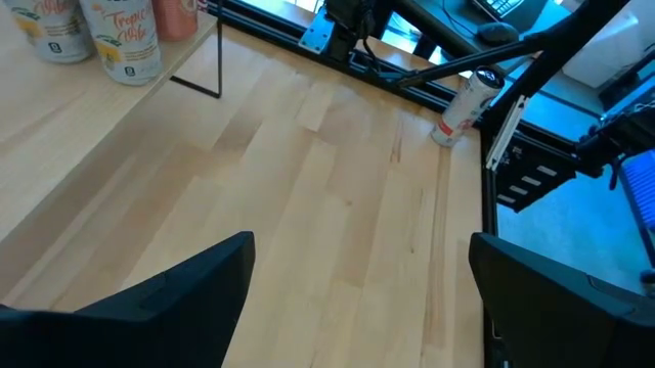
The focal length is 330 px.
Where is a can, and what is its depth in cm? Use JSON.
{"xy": [121, 19], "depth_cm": 29.2}
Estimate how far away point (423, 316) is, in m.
0.46
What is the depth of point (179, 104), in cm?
54.2
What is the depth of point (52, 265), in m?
0.37
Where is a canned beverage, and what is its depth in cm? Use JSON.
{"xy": [483, 86], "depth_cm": 54.4}
